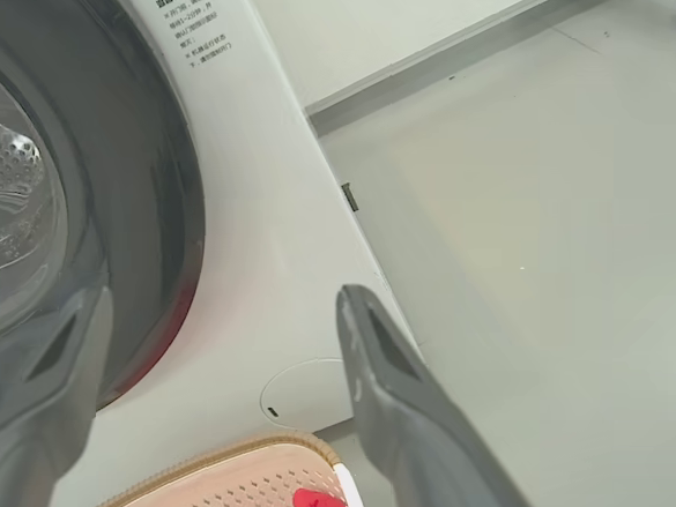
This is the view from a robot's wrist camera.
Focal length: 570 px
Depth of the spot at pixel (176, 261) from the viewer? I need it in m. Digits only.
0.412

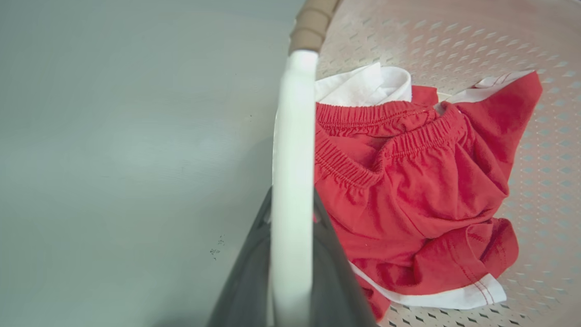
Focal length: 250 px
Depth of the perforated wall at pixel (551, 167) from the viewer? I need it in m. Digits only.
0.232

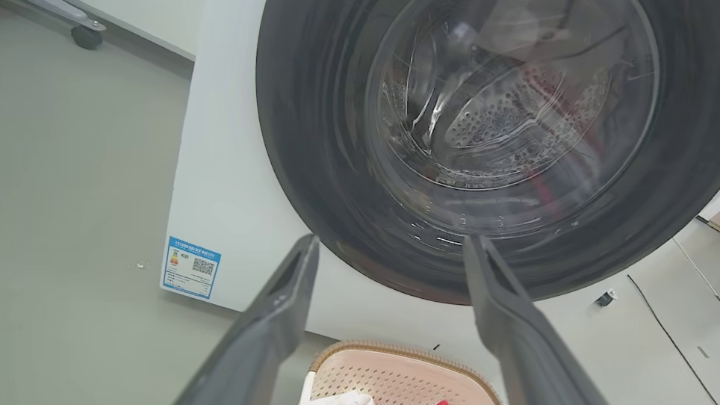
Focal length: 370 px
Depth of the basket at pixel (397, 378) from the viewer? I need it in m. Digits only.
0.518

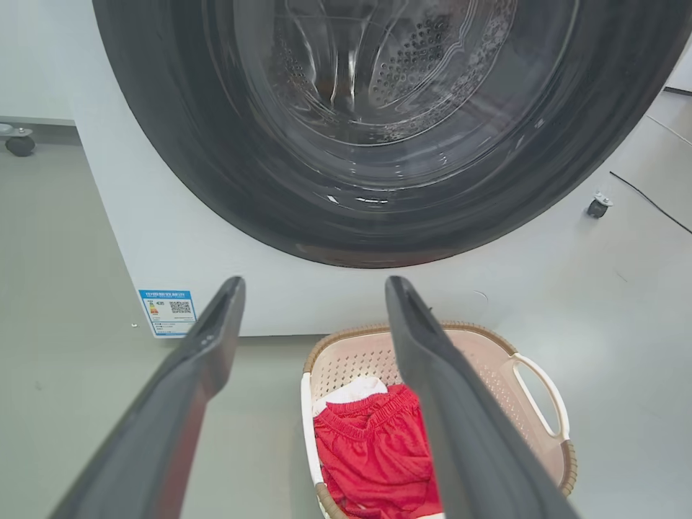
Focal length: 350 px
Depth of the laundry basket at pixel (507, 368) from the viewer? I need it in m. Digits only.
0.496

